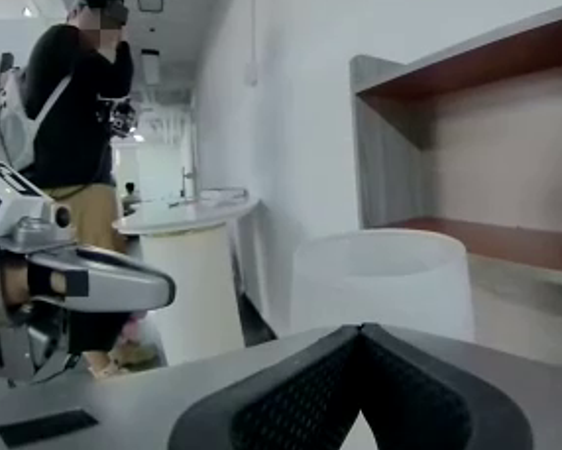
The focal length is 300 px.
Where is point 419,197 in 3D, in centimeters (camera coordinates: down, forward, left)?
(-4.2, 46.1, -23.0)

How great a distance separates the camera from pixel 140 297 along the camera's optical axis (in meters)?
0.226

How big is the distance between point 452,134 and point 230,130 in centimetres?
170.1

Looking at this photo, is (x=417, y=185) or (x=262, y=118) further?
(x=262, y=118)

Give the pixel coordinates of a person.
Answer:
(81, 95)

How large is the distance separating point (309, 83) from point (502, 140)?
0.640 m

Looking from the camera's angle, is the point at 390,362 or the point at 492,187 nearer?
the point at 390,362

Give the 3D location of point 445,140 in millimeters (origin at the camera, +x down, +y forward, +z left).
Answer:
(-130, 404, -254)

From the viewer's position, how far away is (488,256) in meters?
0.248

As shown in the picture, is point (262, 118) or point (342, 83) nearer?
point (342, 83)

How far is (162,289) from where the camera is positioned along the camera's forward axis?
9.18 inches

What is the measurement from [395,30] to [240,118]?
4.271 ft

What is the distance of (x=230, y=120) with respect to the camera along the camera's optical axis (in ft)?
6.278

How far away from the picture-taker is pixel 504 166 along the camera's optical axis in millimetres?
314

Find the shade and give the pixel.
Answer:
[378, 280]

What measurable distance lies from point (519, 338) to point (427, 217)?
0.802ft

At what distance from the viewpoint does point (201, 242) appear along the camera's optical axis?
99.8 centimetres

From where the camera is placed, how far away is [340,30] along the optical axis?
0.632 meters

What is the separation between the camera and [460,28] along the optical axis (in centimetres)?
32.7
